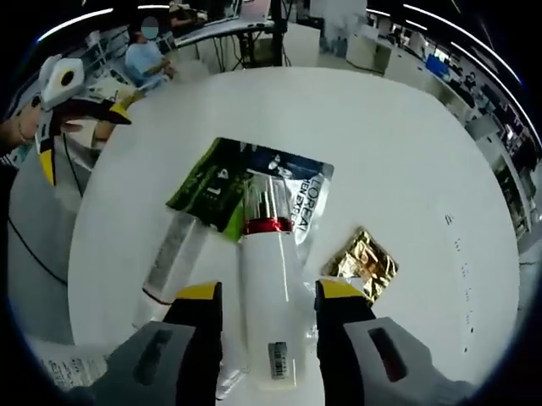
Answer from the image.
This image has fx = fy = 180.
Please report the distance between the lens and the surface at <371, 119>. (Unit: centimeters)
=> Roughly 26.1 centimeters.
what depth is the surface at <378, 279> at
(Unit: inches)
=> Roughly 5.4 inches.
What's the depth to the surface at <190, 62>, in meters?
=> Roughly 1.099 meters.
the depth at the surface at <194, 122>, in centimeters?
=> Roughly 26.3 centimeters.
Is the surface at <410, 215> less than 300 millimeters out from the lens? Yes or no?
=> Yes.
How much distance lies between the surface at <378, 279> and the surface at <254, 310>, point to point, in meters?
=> Roughly 0.120 meters.
